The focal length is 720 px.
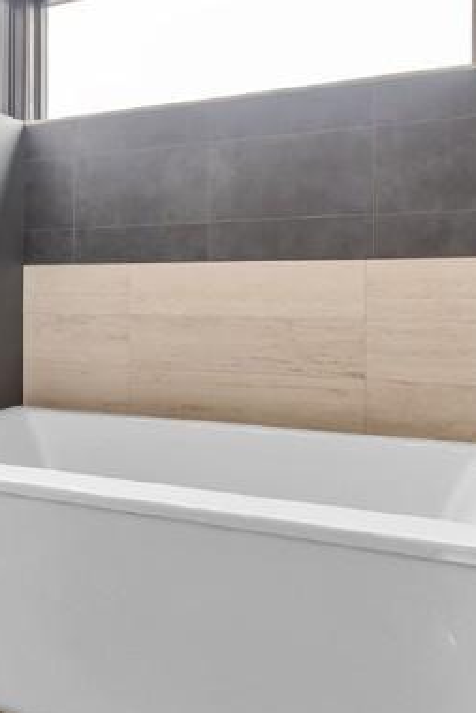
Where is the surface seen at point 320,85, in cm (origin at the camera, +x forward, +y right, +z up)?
(247, 28, 94)

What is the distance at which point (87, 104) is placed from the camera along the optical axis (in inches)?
115

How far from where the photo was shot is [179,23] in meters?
2.75

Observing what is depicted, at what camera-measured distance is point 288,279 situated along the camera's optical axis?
99.8 inches

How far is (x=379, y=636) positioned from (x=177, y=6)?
238cm

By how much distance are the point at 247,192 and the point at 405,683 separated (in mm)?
1683

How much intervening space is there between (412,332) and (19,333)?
157 centimetres

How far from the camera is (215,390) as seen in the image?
2.66 meters

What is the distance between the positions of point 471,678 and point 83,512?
827 millimetres

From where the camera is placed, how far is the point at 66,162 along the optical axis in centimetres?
285

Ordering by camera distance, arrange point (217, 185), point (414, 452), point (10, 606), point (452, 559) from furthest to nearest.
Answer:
point (217, 185), point (414, 452), point (10, 606), point (452, 559)

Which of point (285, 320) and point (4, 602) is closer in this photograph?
point (4, 602)

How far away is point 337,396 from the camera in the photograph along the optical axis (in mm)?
2500

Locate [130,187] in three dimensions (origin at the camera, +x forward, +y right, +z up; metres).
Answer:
(2.74, -0.42, 0.67)

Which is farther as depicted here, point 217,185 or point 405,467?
point 217,185

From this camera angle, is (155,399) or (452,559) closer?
(452,559)

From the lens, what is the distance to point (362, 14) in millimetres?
2485

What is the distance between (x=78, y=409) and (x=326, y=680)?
1.69 metres

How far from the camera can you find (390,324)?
2.42 meters

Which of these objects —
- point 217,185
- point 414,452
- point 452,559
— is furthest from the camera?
point 217,185

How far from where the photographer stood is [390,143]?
7.86ft

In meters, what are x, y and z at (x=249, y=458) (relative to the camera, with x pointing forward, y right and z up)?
(2.41, 0.03, -0.33)

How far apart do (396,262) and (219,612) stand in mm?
1328
